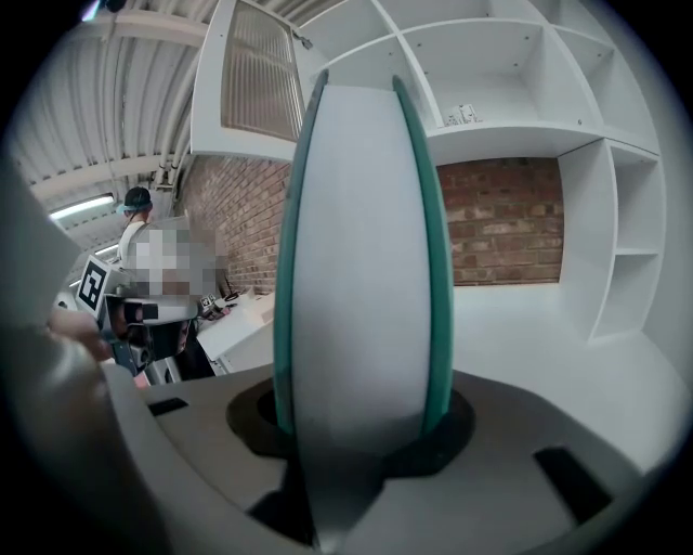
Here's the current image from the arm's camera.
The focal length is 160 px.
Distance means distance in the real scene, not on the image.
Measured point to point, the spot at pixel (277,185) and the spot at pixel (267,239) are 38 centimeters apart.
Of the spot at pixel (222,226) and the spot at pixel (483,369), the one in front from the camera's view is the spot at pixel (483,369).
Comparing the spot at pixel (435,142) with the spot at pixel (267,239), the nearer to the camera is the spot at pixel (435,142).
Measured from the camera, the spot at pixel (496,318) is 48 centimeters away.
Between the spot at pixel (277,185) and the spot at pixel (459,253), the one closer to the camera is the spot at pixel (459,253).
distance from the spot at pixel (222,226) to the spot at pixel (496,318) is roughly 213 centimeters
